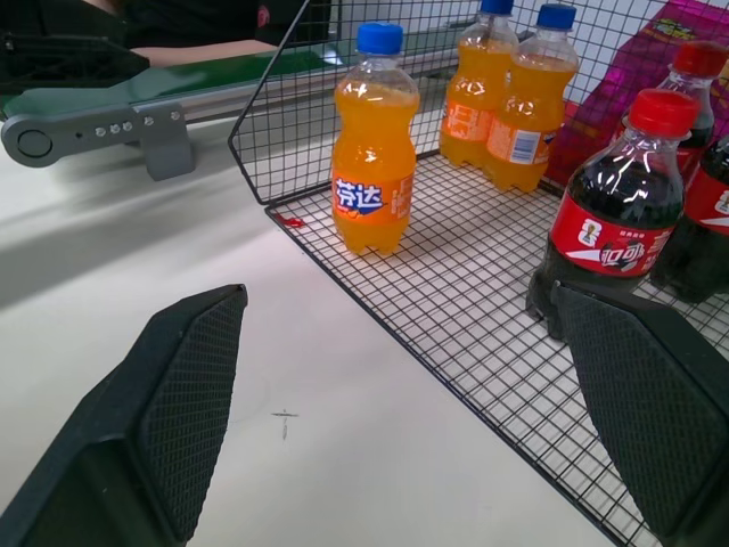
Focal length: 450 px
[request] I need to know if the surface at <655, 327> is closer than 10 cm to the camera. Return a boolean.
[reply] True
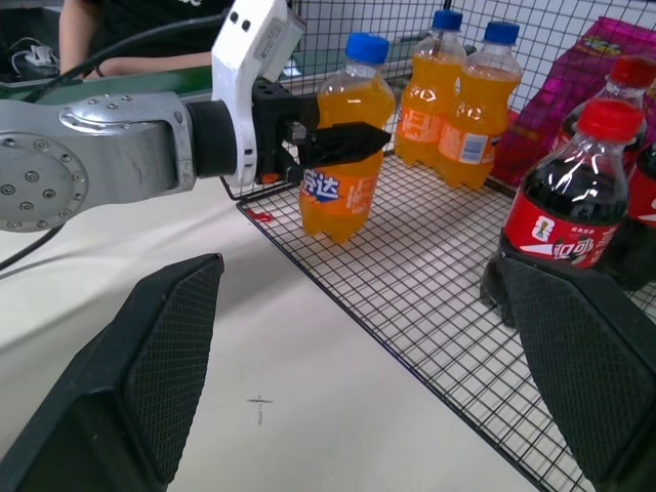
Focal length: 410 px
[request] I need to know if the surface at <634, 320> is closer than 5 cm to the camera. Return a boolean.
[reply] False
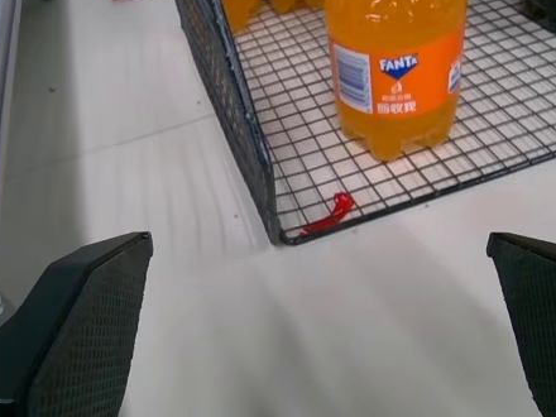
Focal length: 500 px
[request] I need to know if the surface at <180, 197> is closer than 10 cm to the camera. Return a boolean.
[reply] False
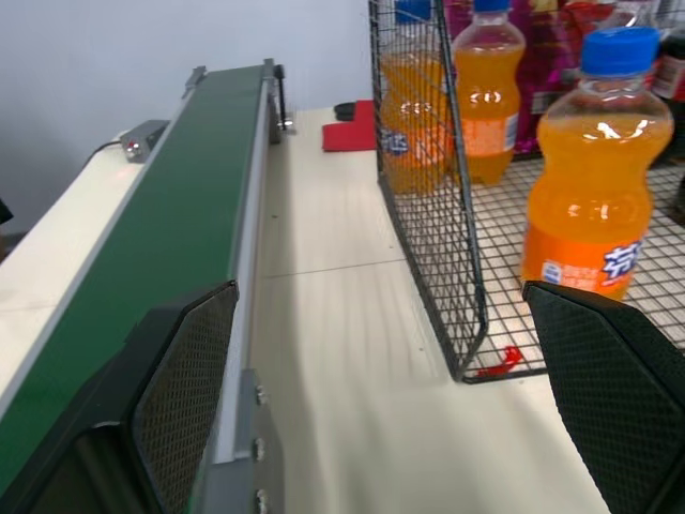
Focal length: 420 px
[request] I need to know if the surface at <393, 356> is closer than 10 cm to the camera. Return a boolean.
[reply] False
